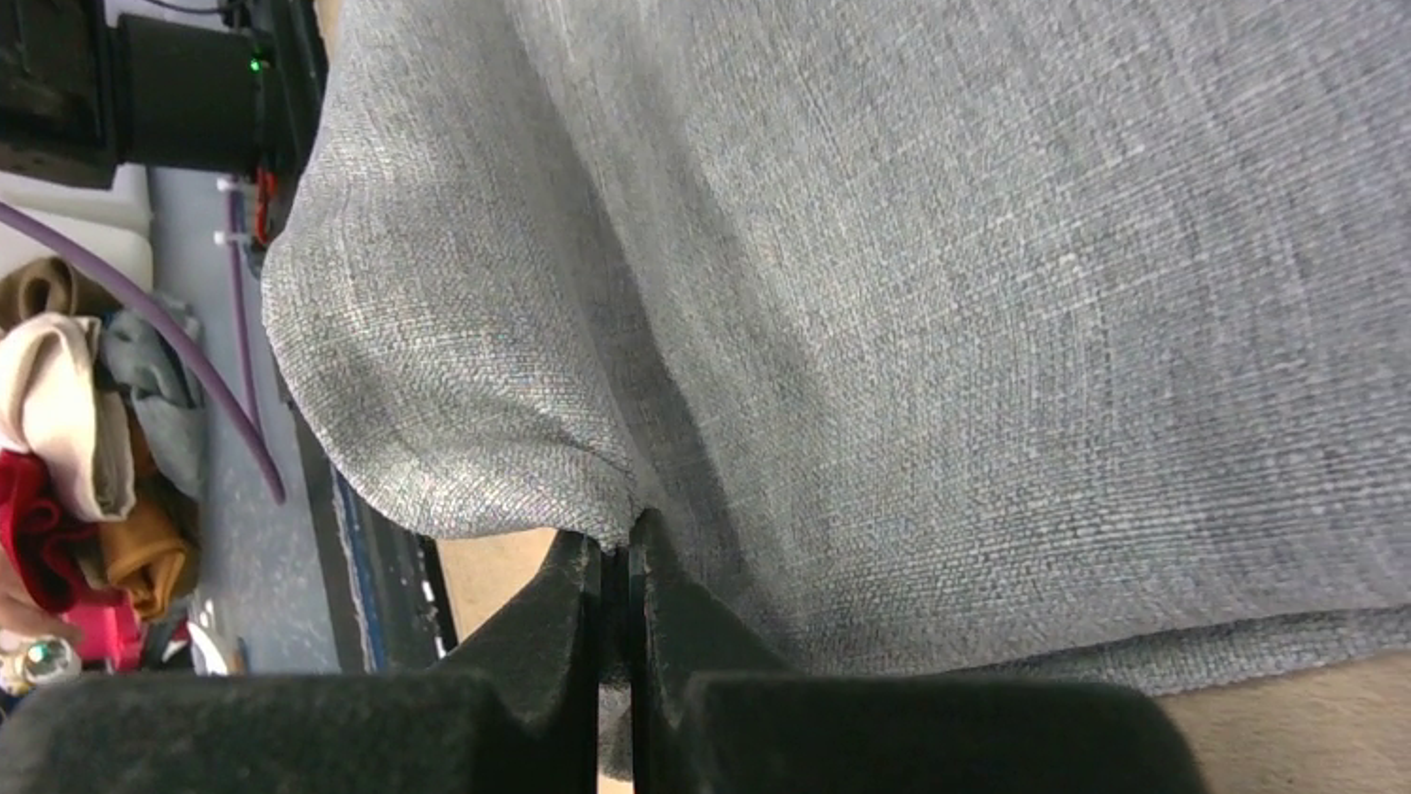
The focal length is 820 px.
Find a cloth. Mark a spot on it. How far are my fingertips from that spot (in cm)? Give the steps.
Where the fingertips would meet: pixel (616, 522), depth ≈ 15.0 cm
Cloth: pixel (57, 416), depth ≈ 56.8 cm
Forward = object depth − fingertip depth = 56.8 − 15.0 = 41.8 cm
Right of the fingertips ≈ -39.6 cm
Down from the fingertips ≈ -3.1 cm
Straight-line distance = √(forward² + right² + down²) = √(41.8² + (-39.6)² + (-3.1)²) = 57.7 cm
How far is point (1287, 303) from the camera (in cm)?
8.5
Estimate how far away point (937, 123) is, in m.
0.118
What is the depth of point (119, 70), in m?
0.330
